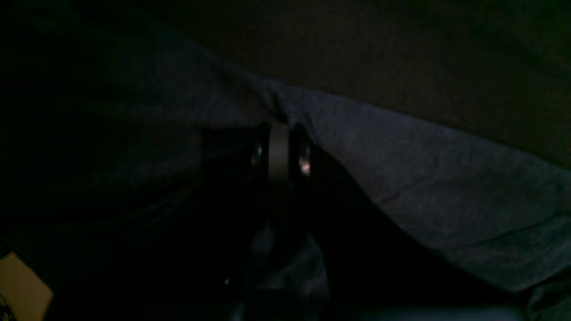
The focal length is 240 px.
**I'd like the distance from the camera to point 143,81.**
14.6 cm

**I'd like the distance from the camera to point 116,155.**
15.3 cm

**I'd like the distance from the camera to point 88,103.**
15.2 cm

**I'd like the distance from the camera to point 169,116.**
14.9 cm

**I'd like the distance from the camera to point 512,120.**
14.0 cm

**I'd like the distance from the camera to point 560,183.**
14.4 cm

